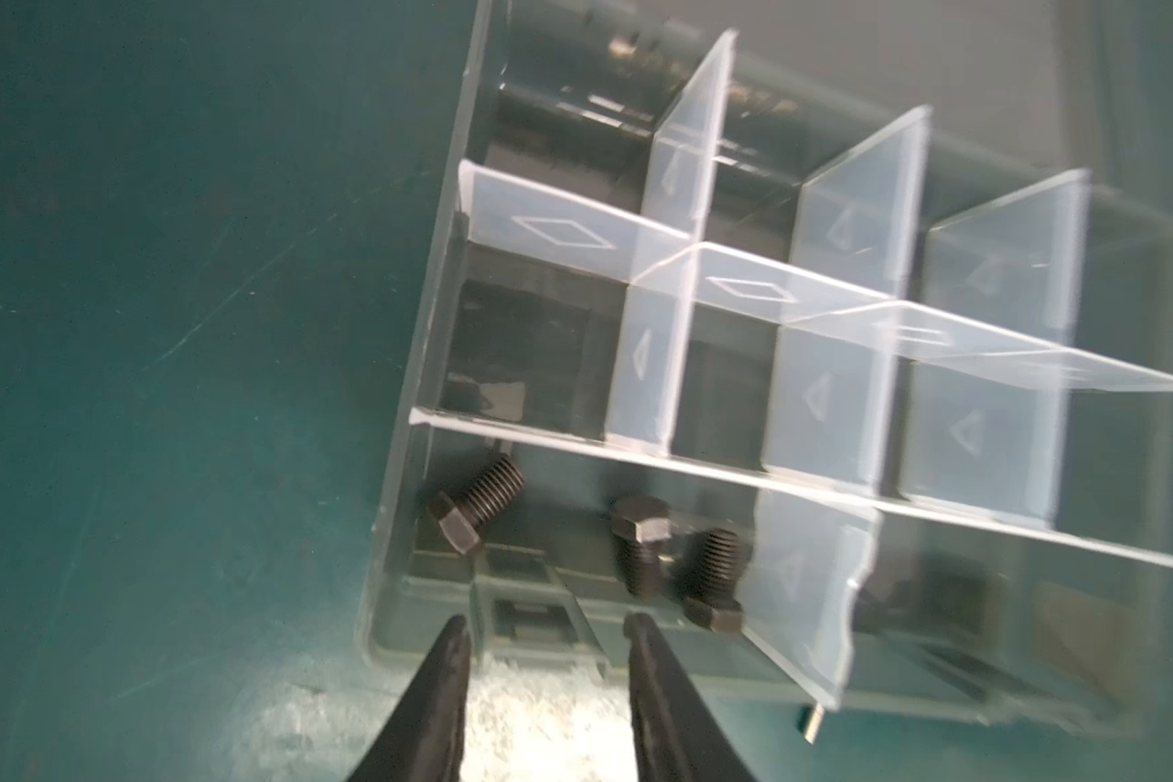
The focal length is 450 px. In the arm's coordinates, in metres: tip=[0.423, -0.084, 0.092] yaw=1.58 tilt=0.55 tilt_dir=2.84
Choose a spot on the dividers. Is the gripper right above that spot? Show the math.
Dividers: at (649, 364)
Going straight down, the gripper lands at: (502, 546)
Offset right in the picture ≈ 0.045 m
Offset up in the picture ≈ 0.063 m
Picture right, in the arm's axes = (cos(yaw), sin(yaw)) = (cos(1.58), sin(1.58)) = (-0.009, 1.000)
Picture up, in the arm's axes = (-sin(yaw), cos(yaw)) = (-1.000, -0.009)
Move = offset right · picture right + offset up · picture up = 0.045 · (-0.009, 1.000) + 0.063 · (-1.000, -0.009) = (-0.063, 0.044) m
Goal = tip + move = (0.423, -0.084) + (-0.063, 0.044) = (0.360, -0.040) m
Length of the move = √((-0.063)² + 0.044²) = 0.077 m
Lined up (within 0.02 m)? 0.077 ≥ 0.02, so no
